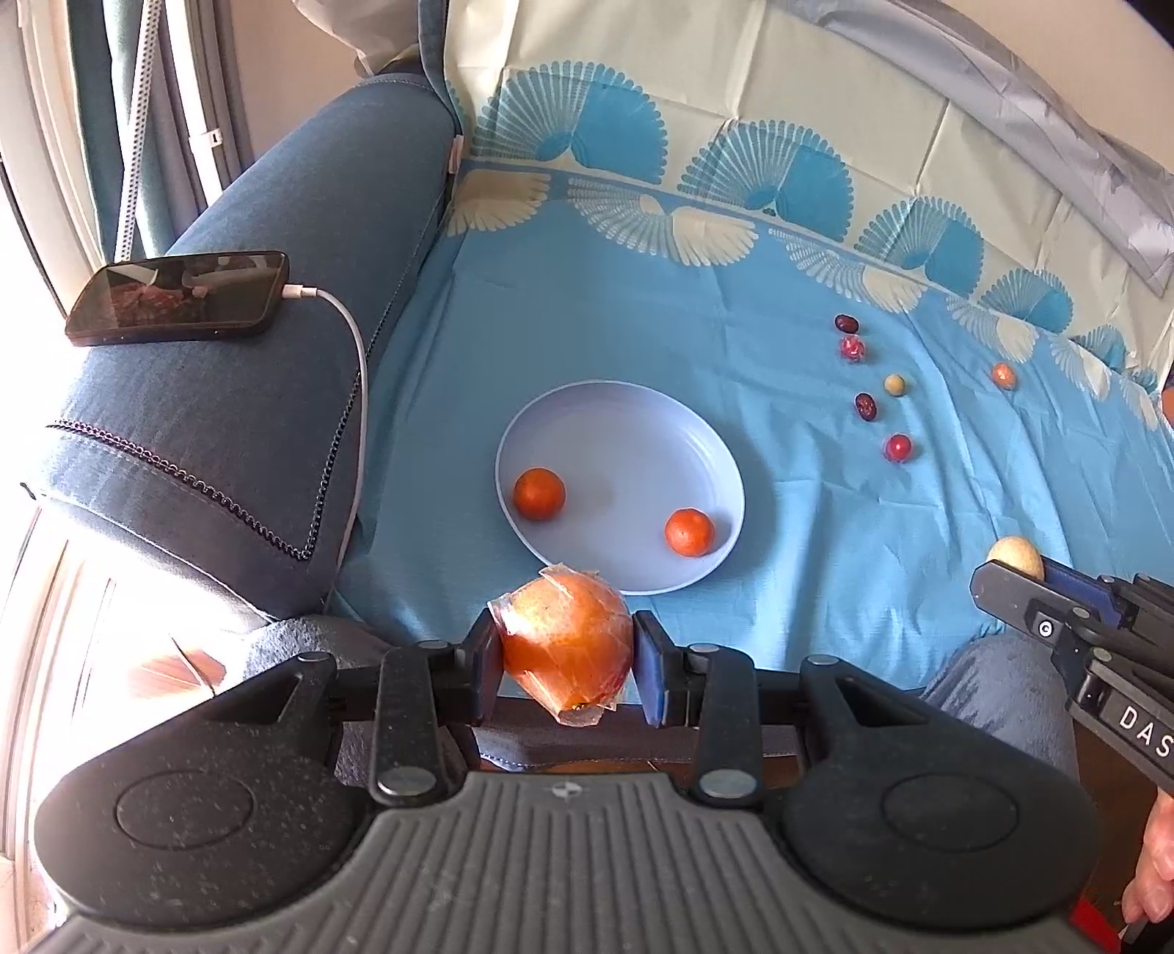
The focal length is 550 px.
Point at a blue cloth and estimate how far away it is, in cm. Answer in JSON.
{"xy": [853, 558], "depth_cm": 43.0}
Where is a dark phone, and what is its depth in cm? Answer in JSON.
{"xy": [230, 293], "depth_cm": 27.8}
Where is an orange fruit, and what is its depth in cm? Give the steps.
Pixel: (540, 494)
Opposite edges: (539, 467), (539, 520)
Size in the image = 520 - 467 = 53 px
Actual size ≈ 3.8 cm
Depth = focal length · actual size / size in the image = 550 · 3.8 / 53 = 39.4 cm
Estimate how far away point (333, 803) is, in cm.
5.2
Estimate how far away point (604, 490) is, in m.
0.432
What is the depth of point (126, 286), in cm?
25.8
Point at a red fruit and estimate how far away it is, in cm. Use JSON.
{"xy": [899, 448], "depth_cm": 49.3}
